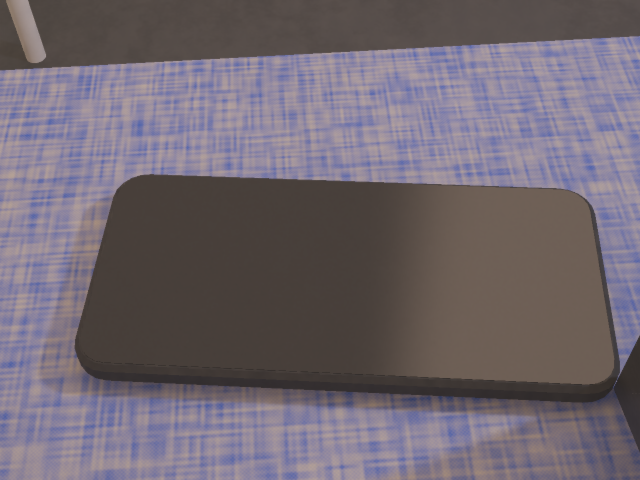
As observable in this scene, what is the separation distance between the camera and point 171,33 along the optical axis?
1.332 m

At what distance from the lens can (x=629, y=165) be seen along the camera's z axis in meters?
0.302

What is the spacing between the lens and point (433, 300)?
26.0cm

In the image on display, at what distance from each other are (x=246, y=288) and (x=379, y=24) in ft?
3.710

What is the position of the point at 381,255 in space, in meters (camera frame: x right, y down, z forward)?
(0.019, 0.005, 0.270)

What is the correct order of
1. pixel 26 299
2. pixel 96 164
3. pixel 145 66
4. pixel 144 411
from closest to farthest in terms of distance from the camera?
1. pixel 144 411
2. pixel 26 299
3. pixel 96 164
4. pixel 145 66

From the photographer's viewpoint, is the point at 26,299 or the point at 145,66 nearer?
the point at 26,299

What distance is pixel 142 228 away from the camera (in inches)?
10.94

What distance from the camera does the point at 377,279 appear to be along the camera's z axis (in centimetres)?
26.4

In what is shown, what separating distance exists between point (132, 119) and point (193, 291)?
87mm

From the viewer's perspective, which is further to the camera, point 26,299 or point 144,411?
point 26,299

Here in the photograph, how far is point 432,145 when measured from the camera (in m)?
0.309

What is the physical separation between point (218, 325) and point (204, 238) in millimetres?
32

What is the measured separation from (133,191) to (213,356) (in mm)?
69

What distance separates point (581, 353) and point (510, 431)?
3.0cm

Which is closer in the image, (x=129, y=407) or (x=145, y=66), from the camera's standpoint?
(x=129, y=407)

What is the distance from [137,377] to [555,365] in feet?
0.381

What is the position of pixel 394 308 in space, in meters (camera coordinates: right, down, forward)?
(0.022, 0.020, 0.258)

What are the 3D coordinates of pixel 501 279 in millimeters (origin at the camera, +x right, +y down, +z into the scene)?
(54, 12, 264)

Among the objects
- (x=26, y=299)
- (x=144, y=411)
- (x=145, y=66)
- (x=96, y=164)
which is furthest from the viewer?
(x=145, y=66)

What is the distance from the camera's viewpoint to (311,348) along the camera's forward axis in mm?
250

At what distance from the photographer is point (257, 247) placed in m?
0.273

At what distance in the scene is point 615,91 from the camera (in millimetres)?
325
